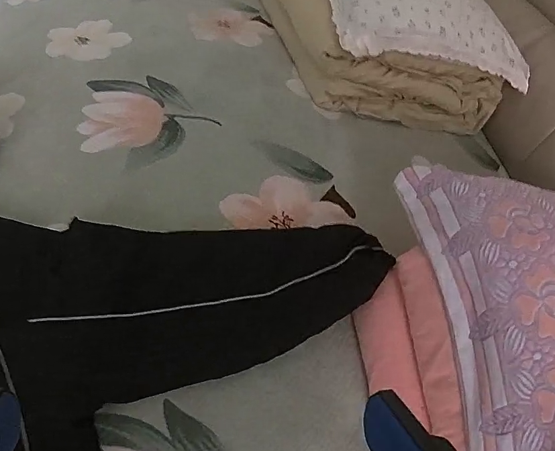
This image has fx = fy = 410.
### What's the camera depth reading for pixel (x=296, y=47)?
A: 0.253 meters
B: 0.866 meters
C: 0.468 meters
B

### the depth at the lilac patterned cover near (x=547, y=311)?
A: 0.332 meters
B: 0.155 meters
A

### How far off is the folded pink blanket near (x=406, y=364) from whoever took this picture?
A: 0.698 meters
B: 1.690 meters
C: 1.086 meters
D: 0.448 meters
D

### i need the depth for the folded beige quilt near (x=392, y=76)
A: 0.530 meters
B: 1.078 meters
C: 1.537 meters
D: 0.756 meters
D

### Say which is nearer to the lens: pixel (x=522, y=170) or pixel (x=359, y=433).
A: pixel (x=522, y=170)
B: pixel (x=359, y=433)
B

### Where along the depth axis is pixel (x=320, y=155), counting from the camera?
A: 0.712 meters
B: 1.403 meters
A

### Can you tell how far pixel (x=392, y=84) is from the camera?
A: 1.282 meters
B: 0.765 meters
B

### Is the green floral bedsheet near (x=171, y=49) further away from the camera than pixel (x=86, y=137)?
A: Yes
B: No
A

